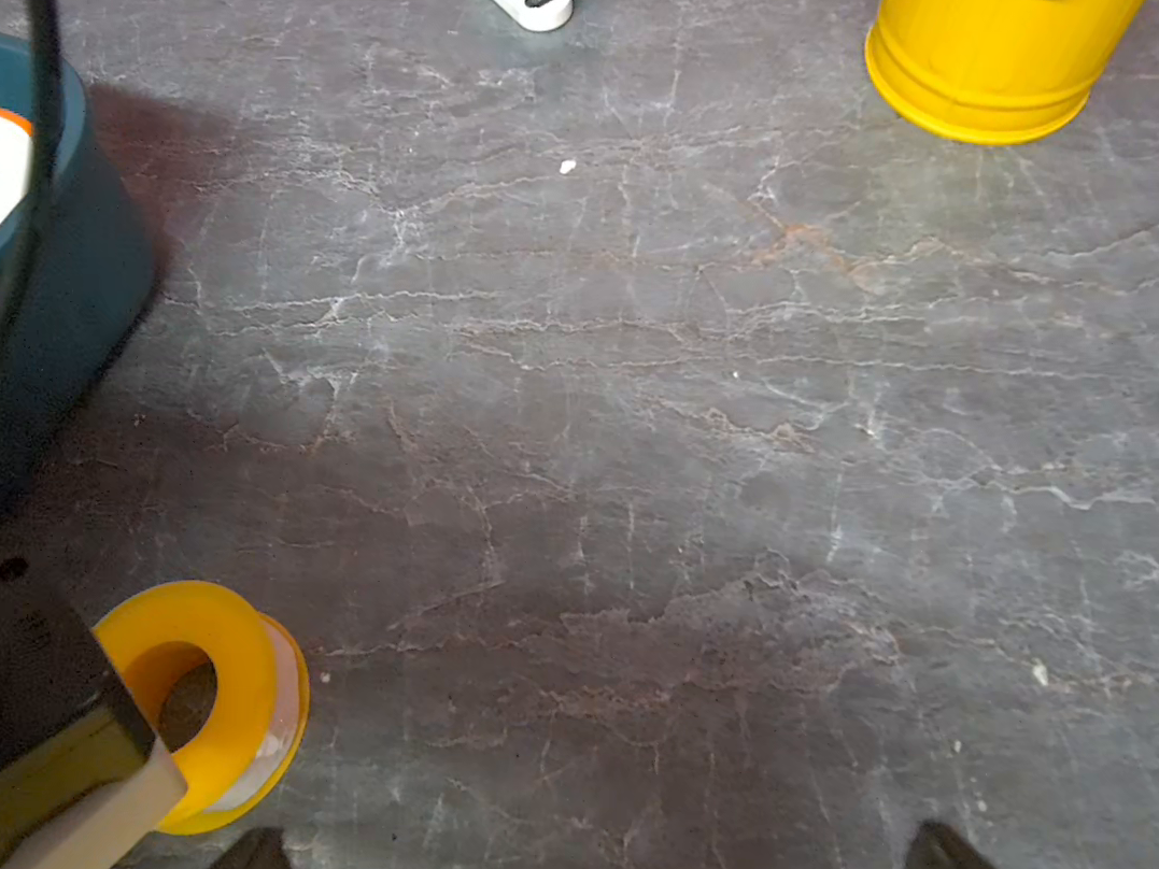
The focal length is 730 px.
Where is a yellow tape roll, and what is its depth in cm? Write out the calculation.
Location: (180, 626)
Endpoints: (178, 582), (253, 807)
Size in the image = √((253 − 178)² + (807 − 582)²) = 237 px
Actual size ≈ 5.9 cm
Distance = focal length × actual size ÷ size in the image = 730 × 5.9 ÷ 237 = 18.2 cm
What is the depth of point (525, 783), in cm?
19.7
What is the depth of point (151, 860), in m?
0.191
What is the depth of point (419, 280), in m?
0.273
